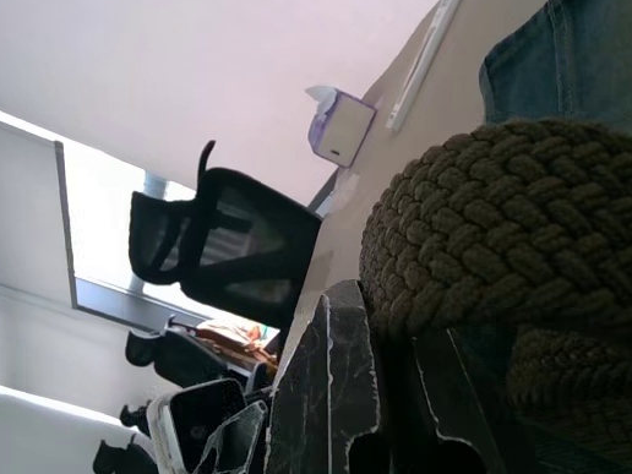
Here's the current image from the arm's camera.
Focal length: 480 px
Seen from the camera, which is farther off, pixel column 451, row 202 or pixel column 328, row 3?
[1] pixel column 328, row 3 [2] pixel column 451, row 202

1

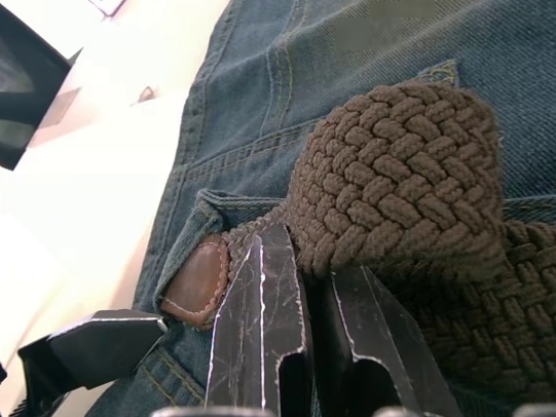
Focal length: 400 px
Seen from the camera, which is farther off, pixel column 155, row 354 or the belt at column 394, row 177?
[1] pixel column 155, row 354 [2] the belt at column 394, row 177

1

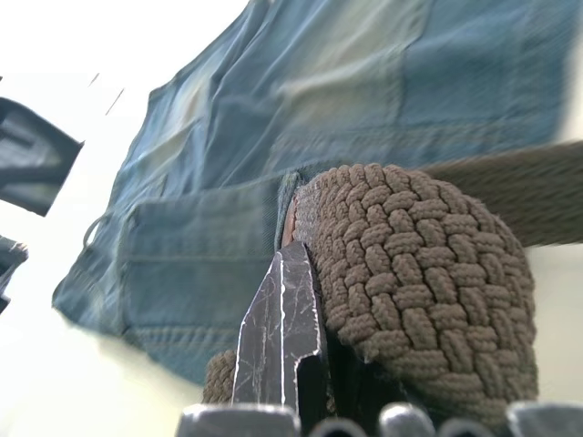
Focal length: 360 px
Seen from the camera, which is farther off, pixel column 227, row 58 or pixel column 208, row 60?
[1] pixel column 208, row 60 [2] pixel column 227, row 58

1

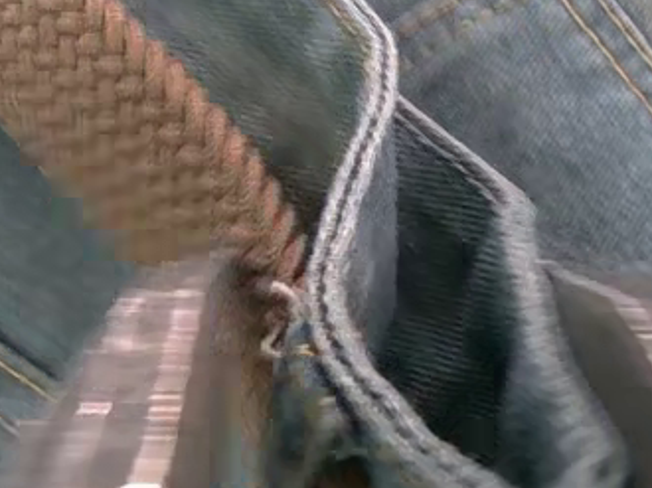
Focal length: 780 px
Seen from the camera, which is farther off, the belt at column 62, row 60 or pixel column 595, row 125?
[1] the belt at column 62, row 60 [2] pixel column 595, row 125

2

